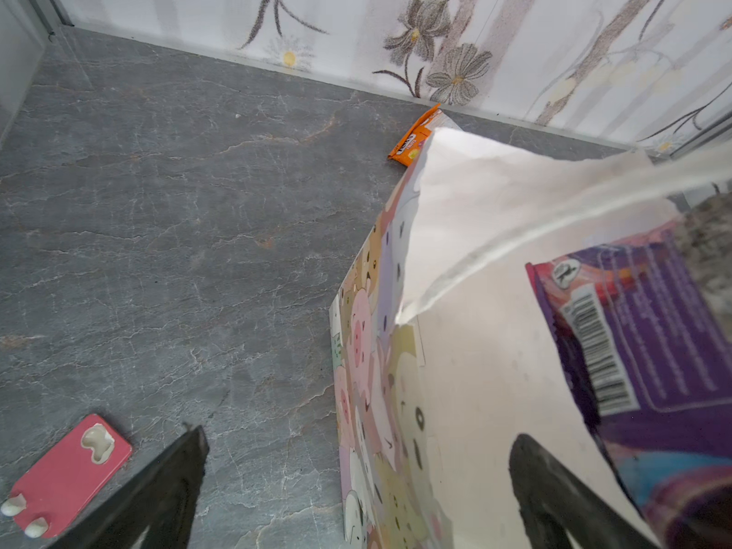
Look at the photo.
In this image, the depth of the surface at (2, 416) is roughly 25.0 cm.
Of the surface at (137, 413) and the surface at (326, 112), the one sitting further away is the surface at (326, 112).
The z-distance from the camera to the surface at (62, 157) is 33.2 cm.
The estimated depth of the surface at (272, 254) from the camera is 36.2 cm.
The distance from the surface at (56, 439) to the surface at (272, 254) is 24.3 cm.
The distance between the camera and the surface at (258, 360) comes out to 31.9 cm.
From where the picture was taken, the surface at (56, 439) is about 25.4 cm away.
